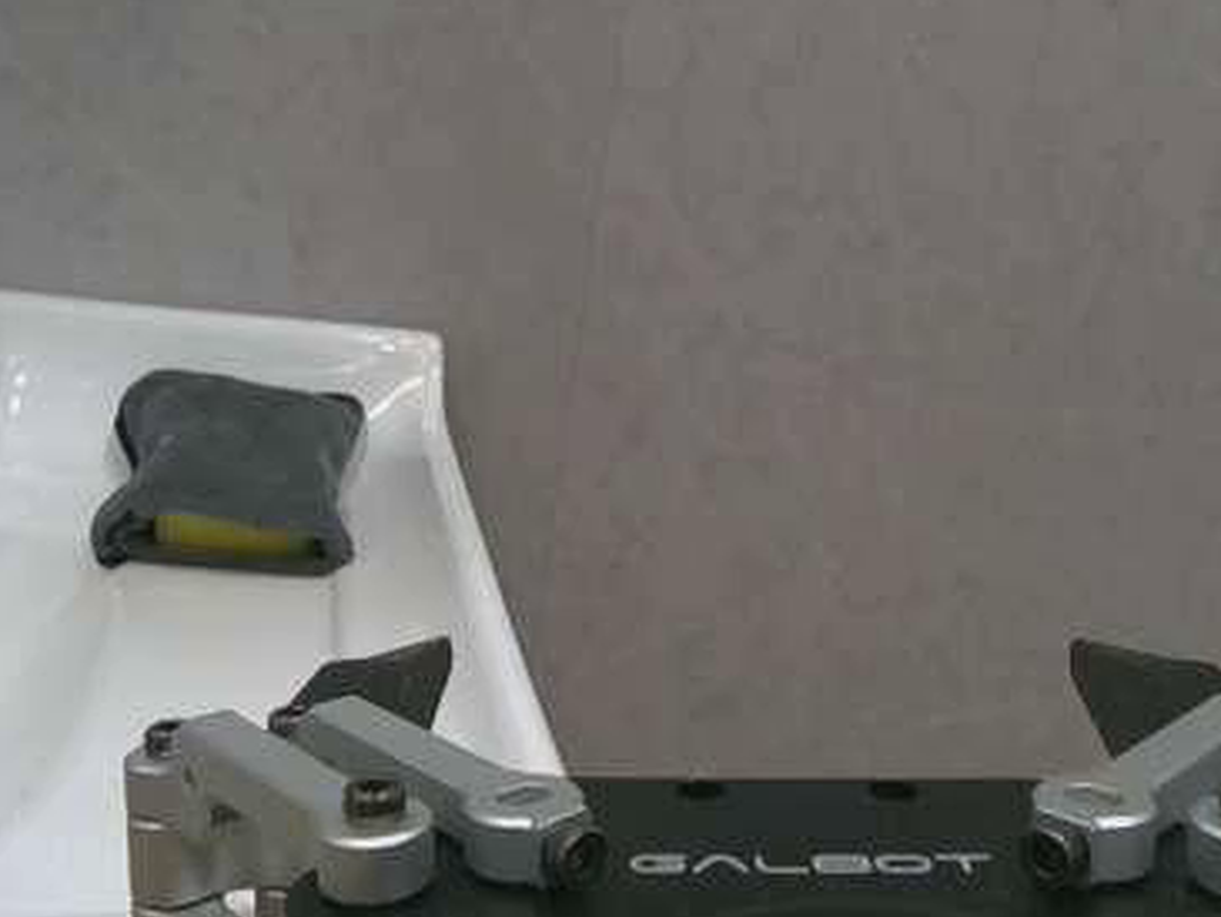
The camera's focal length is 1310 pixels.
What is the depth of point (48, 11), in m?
0.645
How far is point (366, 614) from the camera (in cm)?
50.6
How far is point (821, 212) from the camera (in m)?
0.785
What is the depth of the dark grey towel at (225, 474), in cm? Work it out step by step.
True span: about 8.7 cm
Opposite edges: (134, 467), (340, 484)
Span in the image = sqrt((340 - 134)^2 + (484 - 467)^2) = 207 px
Depth = focal length * true span / span in the image = 1310 * 8.7 / 207 = 55.1 cm
